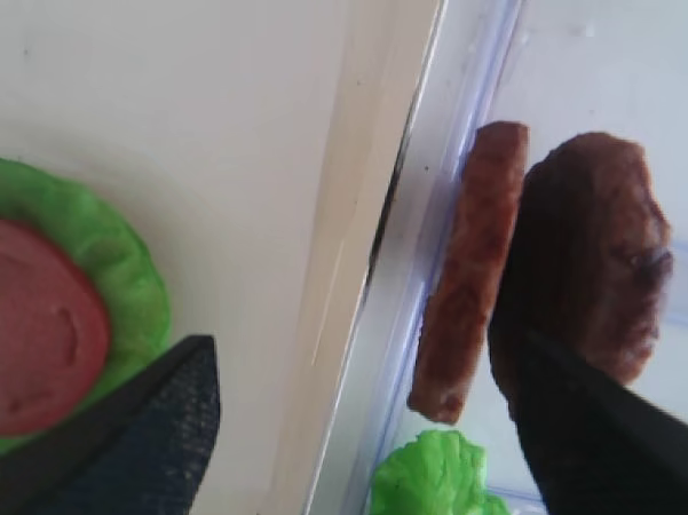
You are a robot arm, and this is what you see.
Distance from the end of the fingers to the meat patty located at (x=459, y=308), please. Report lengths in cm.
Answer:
2.7 cm
